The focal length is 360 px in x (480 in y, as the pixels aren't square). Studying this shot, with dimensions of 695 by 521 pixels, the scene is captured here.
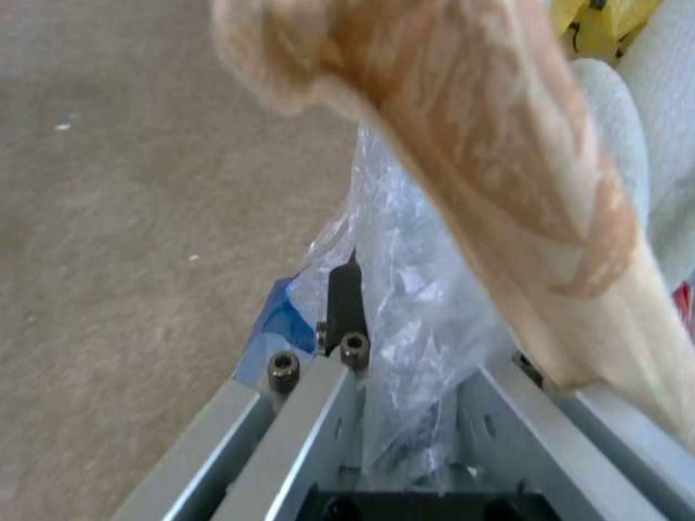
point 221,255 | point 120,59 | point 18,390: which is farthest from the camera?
point 120,59

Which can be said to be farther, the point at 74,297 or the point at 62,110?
the point at 62,110

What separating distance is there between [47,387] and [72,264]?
10.6cm

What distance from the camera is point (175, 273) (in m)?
0.41

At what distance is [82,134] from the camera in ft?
1.54

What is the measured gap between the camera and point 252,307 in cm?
41.0

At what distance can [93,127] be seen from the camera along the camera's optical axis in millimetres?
481

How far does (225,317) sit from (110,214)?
0.576 ft

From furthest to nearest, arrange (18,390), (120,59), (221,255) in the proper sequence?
(120,59)
(221,255)
(18,390)

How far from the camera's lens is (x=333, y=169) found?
53.0cm

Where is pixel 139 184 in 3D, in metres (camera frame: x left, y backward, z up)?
(0.268, -0.455, 0.073)

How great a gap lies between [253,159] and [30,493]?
1.194ft

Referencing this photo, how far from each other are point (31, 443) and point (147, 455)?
9.7 centimetres

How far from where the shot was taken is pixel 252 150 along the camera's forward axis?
20.61 inches

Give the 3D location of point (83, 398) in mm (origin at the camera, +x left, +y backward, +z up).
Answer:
(252, -334, -99)

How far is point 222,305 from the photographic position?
15.99 inches

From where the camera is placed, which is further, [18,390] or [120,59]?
[120,59]

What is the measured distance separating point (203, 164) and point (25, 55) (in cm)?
30.0

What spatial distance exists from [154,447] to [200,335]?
0.09 metres

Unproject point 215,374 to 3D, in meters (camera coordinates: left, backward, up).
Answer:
(0.138, -0.370, -0.090)

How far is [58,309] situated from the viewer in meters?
0.36

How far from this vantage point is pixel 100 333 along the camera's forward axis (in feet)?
1.19

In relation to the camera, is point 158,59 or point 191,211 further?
point 158,59
